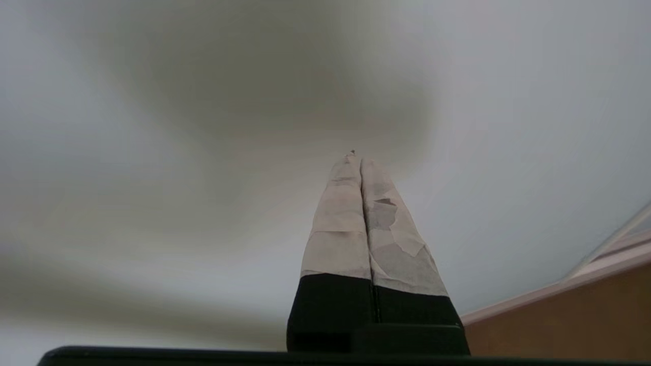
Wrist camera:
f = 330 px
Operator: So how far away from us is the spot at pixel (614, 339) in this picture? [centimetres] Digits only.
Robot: 71.2
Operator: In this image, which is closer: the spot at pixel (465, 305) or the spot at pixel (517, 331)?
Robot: spot at pixel (465, 305)
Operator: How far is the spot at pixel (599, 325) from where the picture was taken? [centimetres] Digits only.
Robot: 72.9
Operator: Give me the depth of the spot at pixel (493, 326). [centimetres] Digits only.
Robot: 76.0
